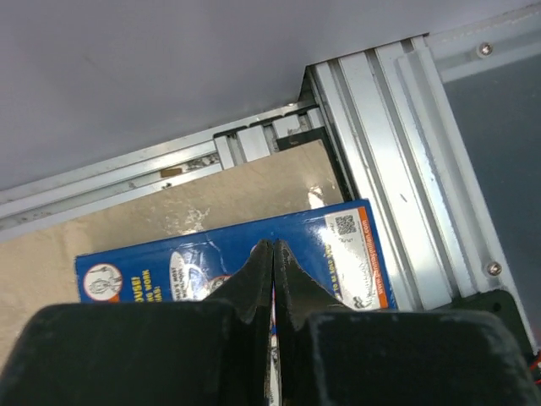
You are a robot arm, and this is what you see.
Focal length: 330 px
(1) What's the as-the-crow-flies distance from pixel (x=407, y=216) to pixel (x=353, y=94)? Use inches.
Solution: about 3.9 inches
(2) Need depth of pixel (x=353, y=94) from the camera. Use inches.
Solution: about 9.8 inches
(3) Q: distance between pixel (x=174, y=24) and pixel (x=68, y=35)? Use inches.
Solution: about 1.7 inches
(4) Assess if pixel (x=174, y=24) is at a larger distance from the camera than pixel (x=483, y=180). Answer yes or no.
Solution: no
(5) Can you measure pixel (x=67, y=145) to pixel (x=338, y=209)? Use inches.
Solution: about 7.5 inches
(6) Determine whether pixel (x=68, y=35) is positioned farther from the camera than pixel (x=67, y=145). Answer yes or no.
Solution: no
